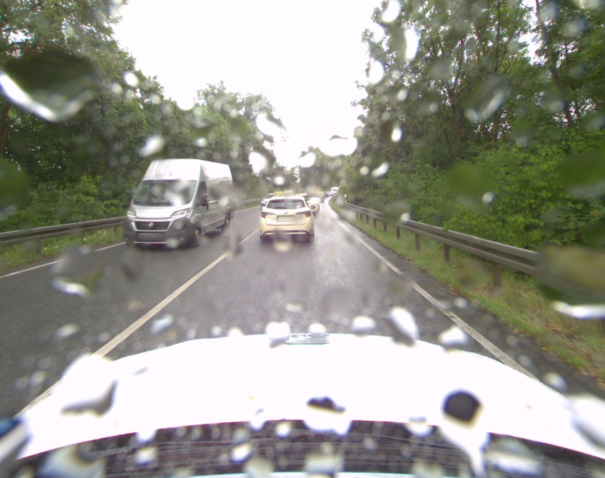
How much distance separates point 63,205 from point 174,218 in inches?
239

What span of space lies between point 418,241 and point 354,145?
88.7 ft

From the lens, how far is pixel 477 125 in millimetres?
20289

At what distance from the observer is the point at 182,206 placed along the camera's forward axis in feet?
36.5

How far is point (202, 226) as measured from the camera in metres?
11.4

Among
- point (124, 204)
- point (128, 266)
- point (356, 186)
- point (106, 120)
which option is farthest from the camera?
point (356, 186)

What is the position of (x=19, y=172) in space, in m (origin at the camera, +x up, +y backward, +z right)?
(3.10, -17.19, -13.42)

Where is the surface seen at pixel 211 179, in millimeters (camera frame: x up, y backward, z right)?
(2048, -12622, -3120)

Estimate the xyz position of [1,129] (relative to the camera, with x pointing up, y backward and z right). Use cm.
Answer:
(447, -1475, -1247)

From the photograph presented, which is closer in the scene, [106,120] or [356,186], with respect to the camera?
[106,120]

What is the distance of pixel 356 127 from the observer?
3394 centimetres

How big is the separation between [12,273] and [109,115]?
11824 mm

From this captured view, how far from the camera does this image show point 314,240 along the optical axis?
1185 cm

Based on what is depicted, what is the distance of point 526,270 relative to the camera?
15.6ft

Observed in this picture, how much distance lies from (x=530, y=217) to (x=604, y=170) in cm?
166

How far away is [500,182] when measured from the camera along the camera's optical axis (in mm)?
7932

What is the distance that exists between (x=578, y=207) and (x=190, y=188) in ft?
35.3

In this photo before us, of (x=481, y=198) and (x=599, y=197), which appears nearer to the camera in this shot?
(x=599, y=197)

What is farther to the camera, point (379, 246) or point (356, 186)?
point (356, 186)

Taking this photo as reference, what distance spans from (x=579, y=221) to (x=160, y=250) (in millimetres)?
9740

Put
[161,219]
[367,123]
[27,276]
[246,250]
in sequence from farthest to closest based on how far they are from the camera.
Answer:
[367,123]
[161,219]
[246,250]
[27,276]

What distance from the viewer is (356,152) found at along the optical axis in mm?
38460

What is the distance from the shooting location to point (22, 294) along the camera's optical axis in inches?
230
